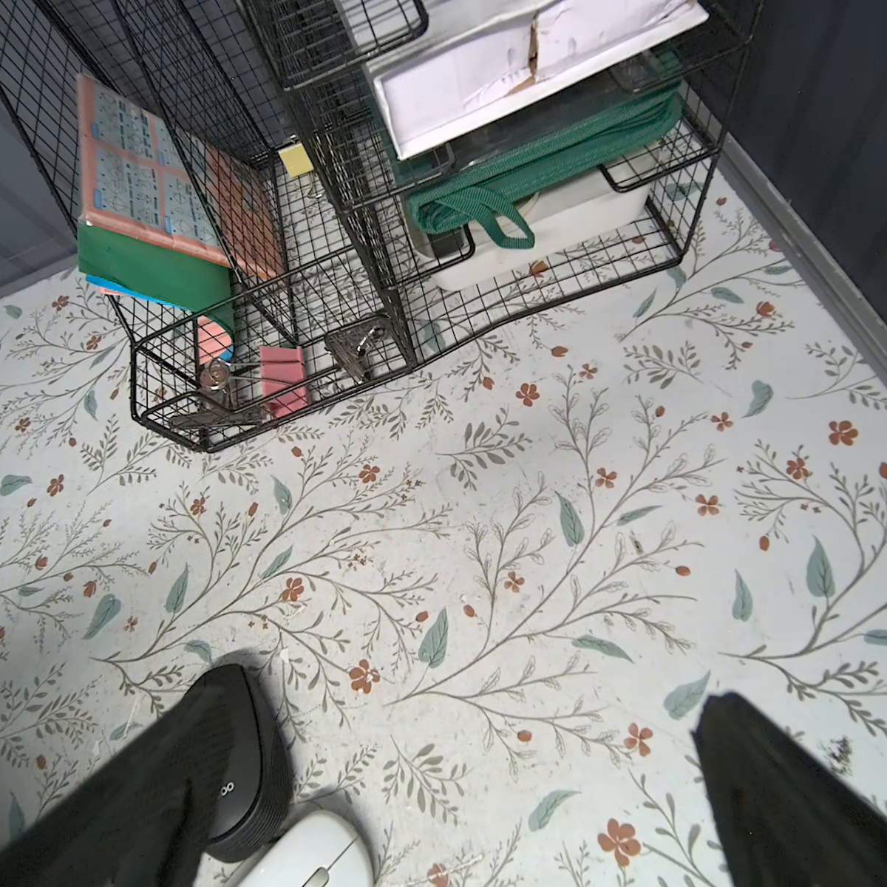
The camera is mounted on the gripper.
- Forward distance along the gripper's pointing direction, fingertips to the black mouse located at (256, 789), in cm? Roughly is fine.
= 10
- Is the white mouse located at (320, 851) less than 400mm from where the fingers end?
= yep
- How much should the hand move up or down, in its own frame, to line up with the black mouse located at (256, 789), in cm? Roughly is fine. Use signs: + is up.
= -21
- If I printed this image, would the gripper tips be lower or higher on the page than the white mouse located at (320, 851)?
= higher
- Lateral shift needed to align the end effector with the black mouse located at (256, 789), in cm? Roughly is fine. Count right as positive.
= -12
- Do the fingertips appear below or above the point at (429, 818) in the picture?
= above
